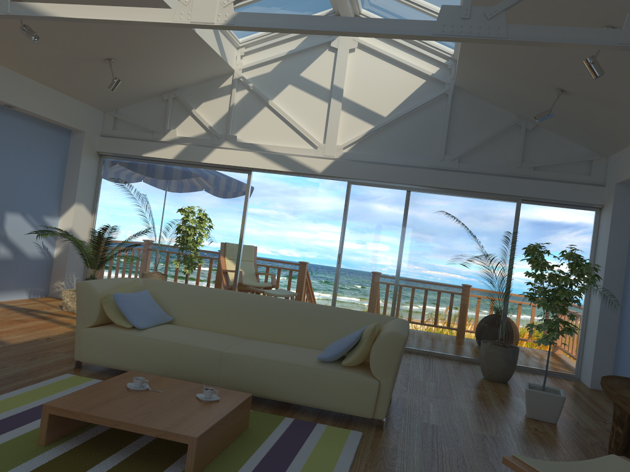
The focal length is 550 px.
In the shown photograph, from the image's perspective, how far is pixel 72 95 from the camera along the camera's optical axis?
6.74 metres

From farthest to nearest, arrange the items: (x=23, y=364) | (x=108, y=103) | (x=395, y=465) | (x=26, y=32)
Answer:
(x=108, y=103), (x=26, y=32), (x=23, y=364), (x=395, y=465)

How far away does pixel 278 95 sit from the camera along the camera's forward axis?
7040mm

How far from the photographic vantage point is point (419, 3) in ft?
18.6

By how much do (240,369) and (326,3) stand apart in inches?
188

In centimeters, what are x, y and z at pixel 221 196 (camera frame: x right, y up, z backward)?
(-122, 51, -716)

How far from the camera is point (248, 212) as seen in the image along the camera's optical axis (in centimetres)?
1338

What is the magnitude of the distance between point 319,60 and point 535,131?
9.12ft

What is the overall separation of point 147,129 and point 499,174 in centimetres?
459

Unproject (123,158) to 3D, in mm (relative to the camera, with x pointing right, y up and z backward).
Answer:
(-2615, 1062, -7444)

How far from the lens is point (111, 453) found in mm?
2623

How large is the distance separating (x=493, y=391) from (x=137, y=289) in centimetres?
330

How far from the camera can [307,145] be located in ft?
22.7

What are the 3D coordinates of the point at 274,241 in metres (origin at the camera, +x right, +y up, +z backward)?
(-1.01, -0.14, -13.45)

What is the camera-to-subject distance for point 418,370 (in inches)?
218

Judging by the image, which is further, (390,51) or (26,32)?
(390,51)

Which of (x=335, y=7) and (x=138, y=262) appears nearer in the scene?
(x=335, y=7)

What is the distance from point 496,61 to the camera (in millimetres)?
5240

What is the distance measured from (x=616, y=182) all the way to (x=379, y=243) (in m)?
2.66

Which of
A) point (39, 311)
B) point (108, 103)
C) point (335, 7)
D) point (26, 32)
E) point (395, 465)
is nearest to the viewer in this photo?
point (395, 465)

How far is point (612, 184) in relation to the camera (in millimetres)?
5926

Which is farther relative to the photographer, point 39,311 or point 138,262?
point 138,262

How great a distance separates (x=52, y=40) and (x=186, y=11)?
3196 millimetres
